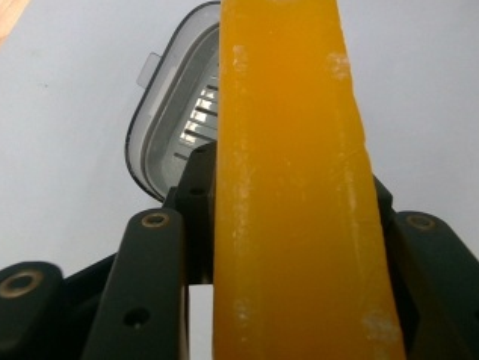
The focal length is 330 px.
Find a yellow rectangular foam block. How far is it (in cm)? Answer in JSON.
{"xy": [304, 303], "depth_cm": 6.5}
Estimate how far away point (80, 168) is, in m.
0.244
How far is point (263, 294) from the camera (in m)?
0.066
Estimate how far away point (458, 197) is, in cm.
21.7
